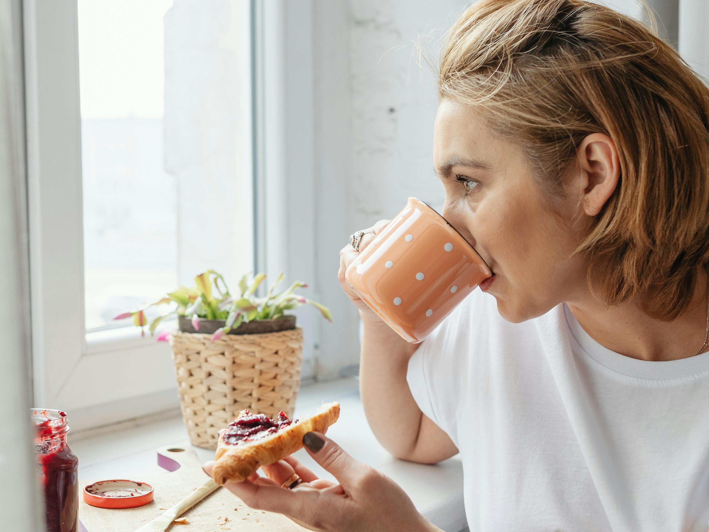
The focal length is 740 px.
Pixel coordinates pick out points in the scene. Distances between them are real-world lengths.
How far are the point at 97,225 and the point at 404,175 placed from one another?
0.65 meters

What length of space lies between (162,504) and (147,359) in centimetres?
45

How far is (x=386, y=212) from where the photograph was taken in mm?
1632

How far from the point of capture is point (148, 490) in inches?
37.6

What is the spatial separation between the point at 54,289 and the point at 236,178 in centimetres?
48

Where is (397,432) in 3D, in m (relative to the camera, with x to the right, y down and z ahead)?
(0.06, 0.26, 1.18)

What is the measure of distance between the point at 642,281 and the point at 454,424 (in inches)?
13.9

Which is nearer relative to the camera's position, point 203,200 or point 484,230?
point 484,230

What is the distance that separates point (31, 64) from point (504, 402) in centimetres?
88

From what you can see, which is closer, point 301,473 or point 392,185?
point 301,473

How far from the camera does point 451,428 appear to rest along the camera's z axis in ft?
3.66

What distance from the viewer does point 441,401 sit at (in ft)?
3.63

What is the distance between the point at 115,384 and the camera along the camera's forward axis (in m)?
1.30

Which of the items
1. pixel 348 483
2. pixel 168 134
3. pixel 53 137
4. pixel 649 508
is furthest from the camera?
pixel 168 134

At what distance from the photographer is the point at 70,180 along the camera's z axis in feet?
3.92

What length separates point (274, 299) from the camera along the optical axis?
3.87 feet

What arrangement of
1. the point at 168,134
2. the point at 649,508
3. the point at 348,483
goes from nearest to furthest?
1. the point at 348,483
2. the point at 649,508
3. the point at 168,134

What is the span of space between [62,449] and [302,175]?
2.97 ft

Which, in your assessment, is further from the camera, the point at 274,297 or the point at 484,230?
the point at 274,297

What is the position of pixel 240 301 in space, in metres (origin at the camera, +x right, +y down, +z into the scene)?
(-0.17, 0.05, 1.12)

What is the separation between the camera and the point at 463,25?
933 mm

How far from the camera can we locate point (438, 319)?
846mm

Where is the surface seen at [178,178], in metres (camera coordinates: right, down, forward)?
(-0.34, -0.17, 1.40)
